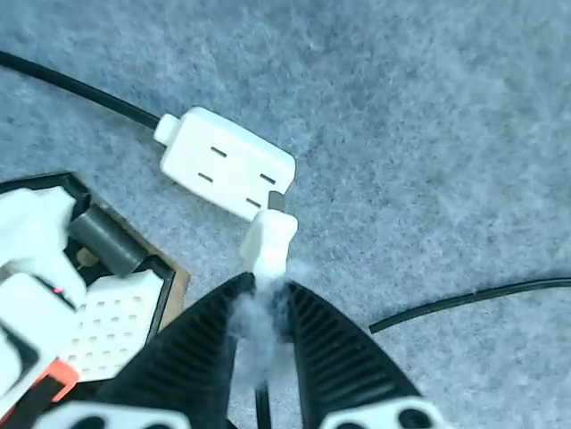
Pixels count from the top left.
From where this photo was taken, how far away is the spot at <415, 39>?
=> Somewhere near 0.155 m.
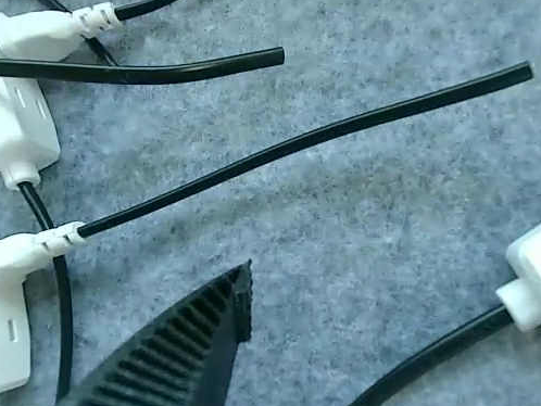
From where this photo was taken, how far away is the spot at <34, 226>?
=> Somewhere near 0.172 m.
